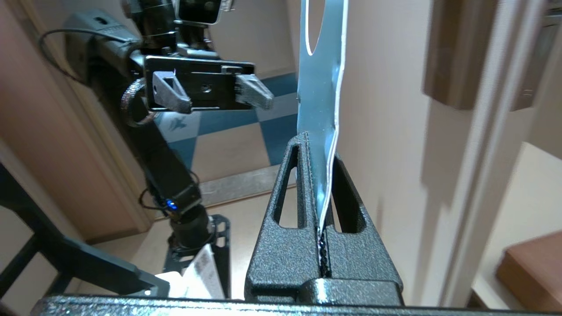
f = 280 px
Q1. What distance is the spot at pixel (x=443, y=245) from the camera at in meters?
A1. Approx. 0.471 m.

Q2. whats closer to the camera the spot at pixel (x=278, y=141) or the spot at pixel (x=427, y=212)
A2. The spot at pixel (x=427, y=212).

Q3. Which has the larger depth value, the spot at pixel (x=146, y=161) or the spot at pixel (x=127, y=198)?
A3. The spot at pixel (x=127, y=198).

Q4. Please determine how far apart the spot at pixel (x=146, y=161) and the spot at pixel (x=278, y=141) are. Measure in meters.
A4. Approx. 1.565 m.

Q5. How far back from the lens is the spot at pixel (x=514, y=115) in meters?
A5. Approx. 0.313 m.

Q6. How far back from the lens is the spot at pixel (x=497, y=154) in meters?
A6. Approx. 0.341 m.

